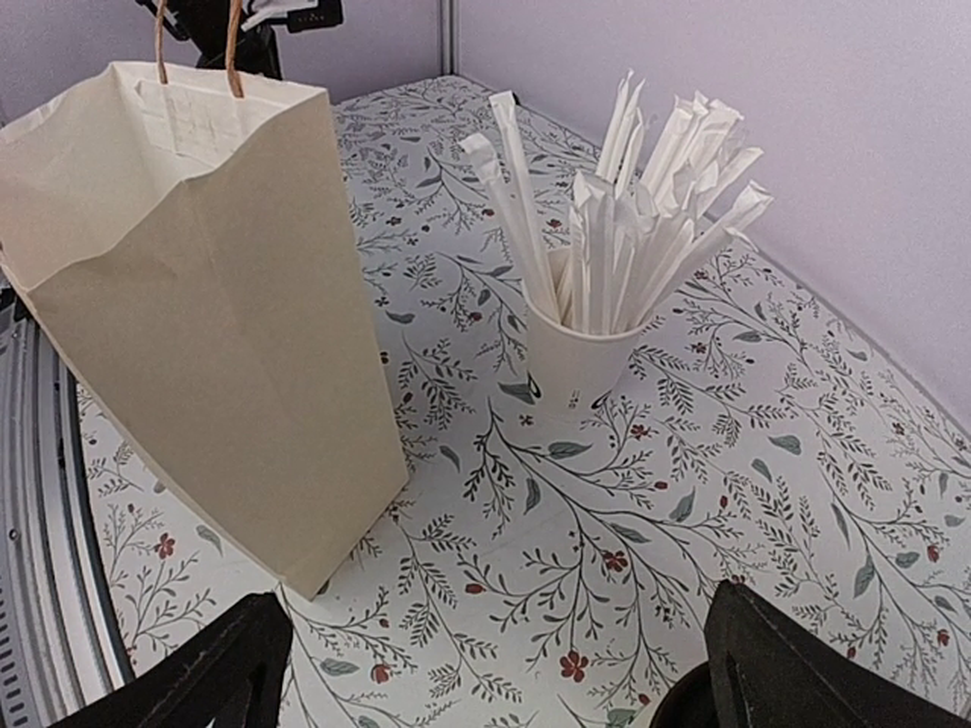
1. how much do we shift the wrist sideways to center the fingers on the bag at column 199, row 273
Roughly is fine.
85 millimetres to the left
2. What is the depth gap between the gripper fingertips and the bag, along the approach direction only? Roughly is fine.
70 millimetres
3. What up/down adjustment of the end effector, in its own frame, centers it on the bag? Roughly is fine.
53 millimetres up
